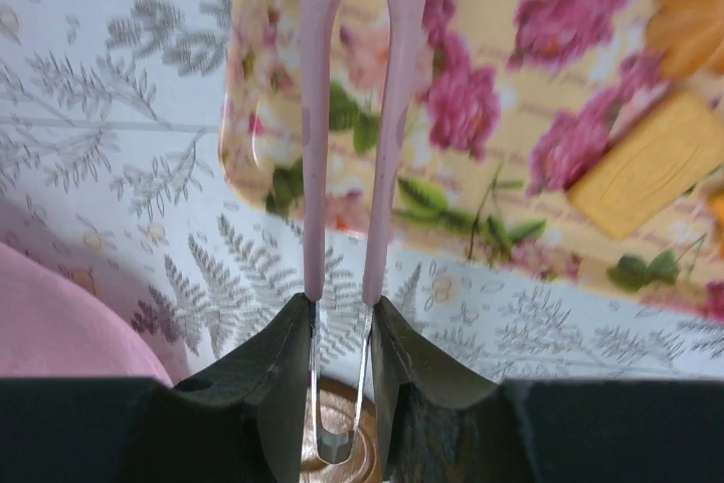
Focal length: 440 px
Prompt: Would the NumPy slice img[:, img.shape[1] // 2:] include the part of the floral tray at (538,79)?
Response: yes

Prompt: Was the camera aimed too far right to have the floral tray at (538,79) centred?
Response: no

